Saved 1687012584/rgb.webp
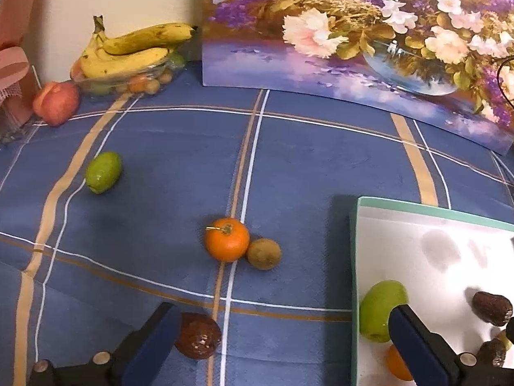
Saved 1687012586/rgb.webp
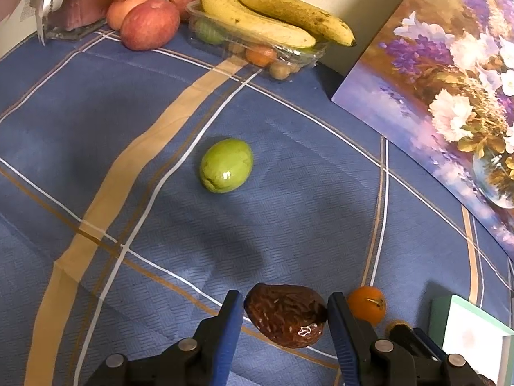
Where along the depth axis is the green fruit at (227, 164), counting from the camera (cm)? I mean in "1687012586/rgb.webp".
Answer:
Approx. 17.5 centimeters
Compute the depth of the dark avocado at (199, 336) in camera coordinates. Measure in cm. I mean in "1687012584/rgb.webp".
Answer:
Approx. 15.4 centimeters
